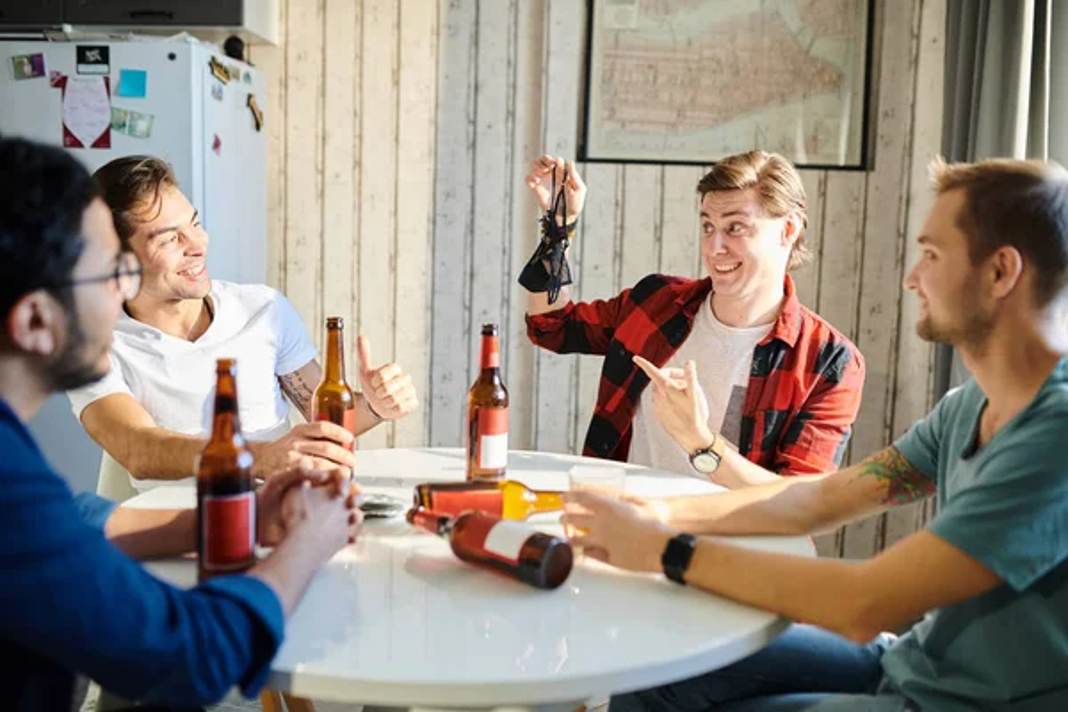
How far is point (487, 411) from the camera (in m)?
1.592
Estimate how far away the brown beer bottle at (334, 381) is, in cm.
161.6
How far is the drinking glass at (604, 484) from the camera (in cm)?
138.9
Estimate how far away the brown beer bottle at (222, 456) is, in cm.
109.6
